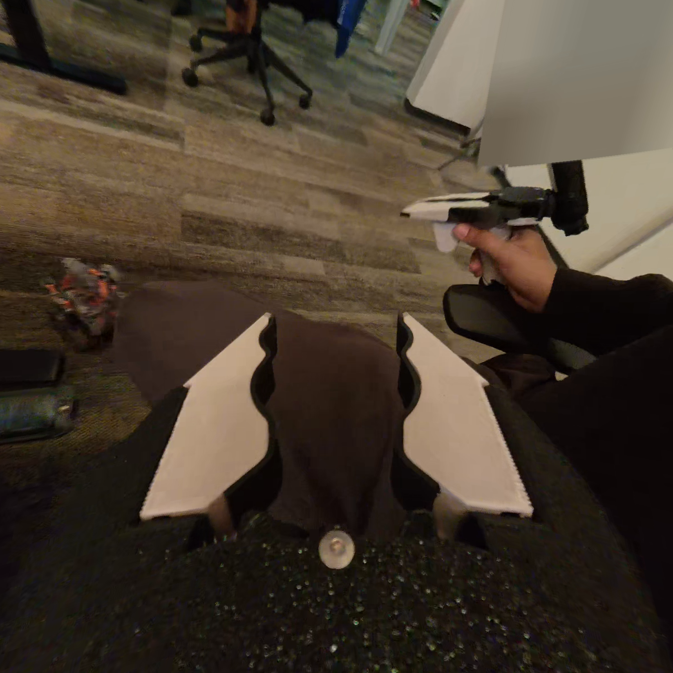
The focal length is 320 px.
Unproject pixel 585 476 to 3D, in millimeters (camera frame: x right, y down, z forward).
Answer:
(144, 82, 179)

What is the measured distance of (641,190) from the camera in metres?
1.67

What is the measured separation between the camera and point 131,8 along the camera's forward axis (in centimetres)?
176.9

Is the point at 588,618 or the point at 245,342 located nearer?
the point at 588,618

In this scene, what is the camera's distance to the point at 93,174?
3.545 ft

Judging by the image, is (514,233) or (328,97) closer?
(514,233)

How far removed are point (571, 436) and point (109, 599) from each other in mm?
244

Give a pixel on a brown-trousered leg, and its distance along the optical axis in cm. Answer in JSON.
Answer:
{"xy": [329, 399], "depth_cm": 26.7}

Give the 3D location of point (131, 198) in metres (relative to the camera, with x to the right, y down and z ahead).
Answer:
(-0.688, -0.457, 1.082)

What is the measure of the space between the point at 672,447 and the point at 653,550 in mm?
51

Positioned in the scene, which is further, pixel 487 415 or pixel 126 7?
pixel 126 7

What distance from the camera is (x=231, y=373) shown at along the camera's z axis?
0.10 metres

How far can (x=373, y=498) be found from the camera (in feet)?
0.53

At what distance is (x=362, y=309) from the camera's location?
120.8 cm

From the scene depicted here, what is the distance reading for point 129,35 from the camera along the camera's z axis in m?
1.61

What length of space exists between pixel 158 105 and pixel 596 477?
6.130ft

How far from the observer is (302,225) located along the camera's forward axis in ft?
4.39

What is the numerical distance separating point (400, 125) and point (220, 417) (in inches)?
107.66
